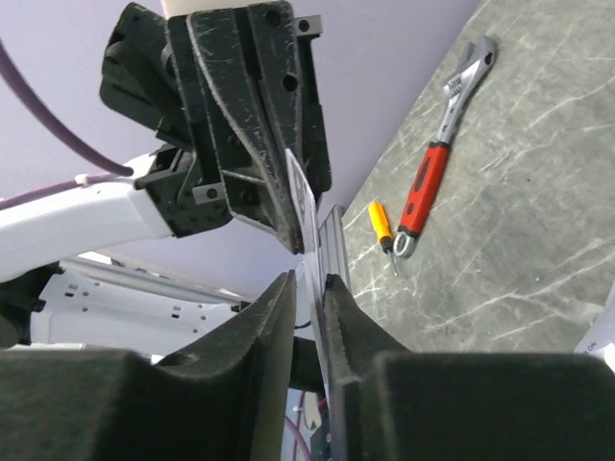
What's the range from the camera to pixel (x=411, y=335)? Its depth is about 41.4 centimetres.
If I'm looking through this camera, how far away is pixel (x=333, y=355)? It's roughly 7.5 centimetres from the lens.
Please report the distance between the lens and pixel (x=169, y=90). 28.1 centimetres from the camera.
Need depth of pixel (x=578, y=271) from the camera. It's about 26.5 centimetres away.
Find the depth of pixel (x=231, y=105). 18.9 centimetres, roughly.
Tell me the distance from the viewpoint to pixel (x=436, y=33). Its depth is about 53.5 centimetres.
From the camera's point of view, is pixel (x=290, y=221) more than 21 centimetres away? nope
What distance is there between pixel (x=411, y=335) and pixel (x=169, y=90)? 31.0 centimetres or so.
